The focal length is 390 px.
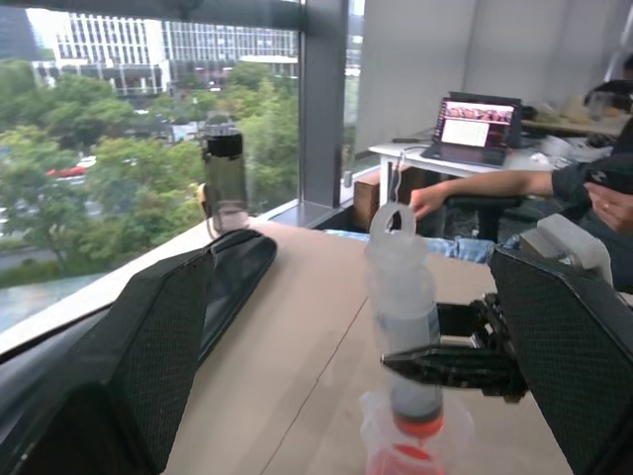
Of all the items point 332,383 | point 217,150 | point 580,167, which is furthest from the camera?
point 580,167

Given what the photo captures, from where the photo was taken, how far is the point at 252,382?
1.252 feet

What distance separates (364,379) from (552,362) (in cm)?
34.1

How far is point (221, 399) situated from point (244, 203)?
0.397 m

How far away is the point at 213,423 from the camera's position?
1.116ft

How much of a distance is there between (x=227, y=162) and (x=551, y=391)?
619 millimetres

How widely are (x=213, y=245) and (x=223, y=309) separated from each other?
12.1 cm

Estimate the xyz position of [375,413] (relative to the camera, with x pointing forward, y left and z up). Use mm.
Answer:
(304, -45, -135)

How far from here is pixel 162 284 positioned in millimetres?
72

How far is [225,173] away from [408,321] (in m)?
0.485

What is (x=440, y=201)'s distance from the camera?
998mm

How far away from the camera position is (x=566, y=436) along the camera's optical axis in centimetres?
7.1

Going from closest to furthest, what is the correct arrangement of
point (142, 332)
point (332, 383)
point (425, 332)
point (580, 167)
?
point (142, 332)
point (425, 332)
point (332, 383)
point (580, 167)

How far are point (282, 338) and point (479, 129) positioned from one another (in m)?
1.487

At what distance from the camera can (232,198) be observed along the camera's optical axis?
66.9 centimetres

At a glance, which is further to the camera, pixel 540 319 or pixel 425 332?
pixel 425 332

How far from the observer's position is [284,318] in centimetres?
47.0

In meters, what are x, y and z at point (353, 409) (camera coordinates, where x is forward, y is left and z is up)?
(0.361, -0.033, -0.156)

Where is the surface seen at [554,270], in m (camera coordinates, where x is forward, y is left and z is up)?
(0.077, -0.047, -0.006)

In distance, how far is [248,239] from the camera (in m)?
0.570

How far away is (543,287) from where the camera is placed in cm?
8.0

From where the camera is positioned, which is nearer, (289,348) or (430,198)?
(289,348)
